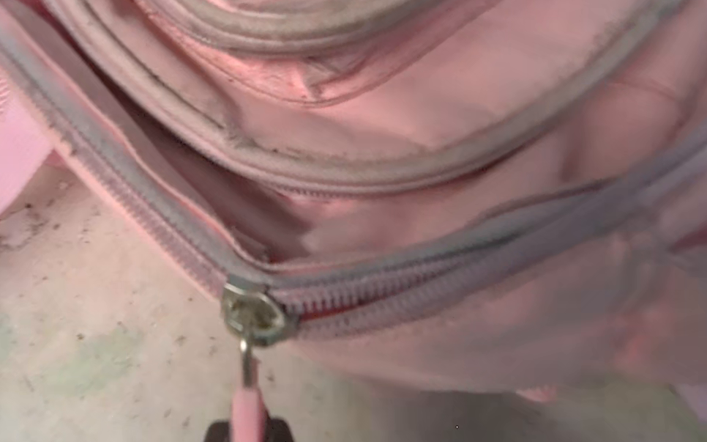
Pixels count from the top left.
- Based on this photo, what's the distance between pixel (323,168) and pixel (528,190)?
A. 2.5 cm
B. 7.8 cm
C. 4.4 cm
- C
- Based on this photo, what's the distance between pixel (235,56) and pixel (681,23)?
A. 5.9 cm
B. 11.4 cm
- B
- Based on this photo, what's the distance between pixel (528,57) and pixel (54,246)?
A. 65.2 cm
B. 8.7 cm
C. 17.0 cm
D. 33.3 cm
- C
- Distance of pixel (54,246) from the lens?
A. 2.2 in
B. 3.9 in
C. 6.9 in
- C
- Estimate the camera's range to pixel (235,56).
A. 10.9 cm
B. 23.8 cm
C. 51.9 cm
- A
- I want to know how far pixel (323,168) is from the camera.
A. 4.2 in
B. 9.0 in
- A
